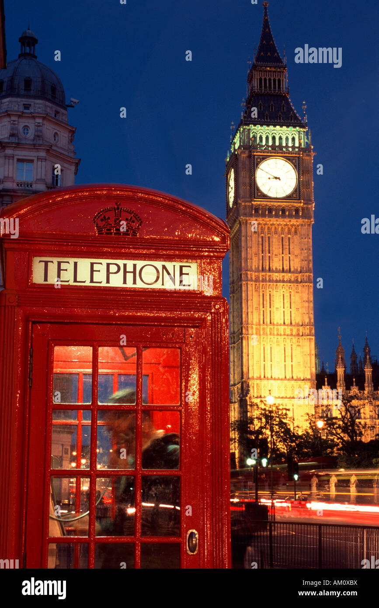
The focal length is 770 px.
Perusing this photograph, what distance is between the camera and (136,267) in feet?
10.7

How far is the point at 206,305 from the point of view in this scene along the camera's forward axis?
3.28m

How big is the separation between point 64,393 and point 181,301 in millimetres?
616

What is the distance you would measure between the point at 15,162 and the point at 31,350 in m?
24.6

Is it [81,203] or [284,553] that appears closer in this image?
[81,203]

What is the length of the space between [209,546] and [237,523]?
33.8 ft

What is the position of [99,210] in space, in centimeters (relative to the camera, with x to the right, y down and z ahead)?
(-39, -40, 331)

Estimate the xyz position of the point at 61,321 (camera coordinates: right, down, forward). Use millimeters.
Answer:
(-521, 72, 3141)

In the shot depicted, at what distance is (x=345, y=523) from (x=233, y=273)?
4778 centimetres

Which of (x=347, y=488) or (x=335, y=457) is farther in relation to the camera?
(x=335, y=457)

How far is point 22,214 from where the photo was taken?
10.7 feet

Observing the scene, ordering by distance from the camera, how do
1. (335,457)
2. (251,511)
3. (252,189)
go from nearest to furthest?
(251,511) → (335,457) → (252,189)

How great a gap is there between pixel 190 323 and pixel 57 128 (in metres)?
26.2

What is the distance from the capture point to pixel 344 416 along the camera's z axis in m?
42.1

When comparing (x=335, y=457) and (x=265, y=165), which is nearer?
(x=335, y=457)

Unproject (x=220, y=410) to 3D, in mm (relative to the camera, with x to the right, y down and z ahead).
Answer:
(128, 448, 3223)

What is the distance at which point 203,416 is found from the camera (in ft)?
10.4

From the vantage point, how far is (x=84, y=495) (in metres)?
3.02

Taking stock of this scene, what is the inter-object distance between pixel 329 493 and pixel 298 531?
37.3 feet

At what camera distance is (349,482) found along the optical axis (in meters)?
26.4

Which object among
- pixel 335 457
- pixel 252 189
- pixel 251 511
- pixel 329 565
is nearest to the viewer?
pixel 329 565

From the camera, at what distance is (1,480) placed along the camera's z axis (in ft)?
9.78

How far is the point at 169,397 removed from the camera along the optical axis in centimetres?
315
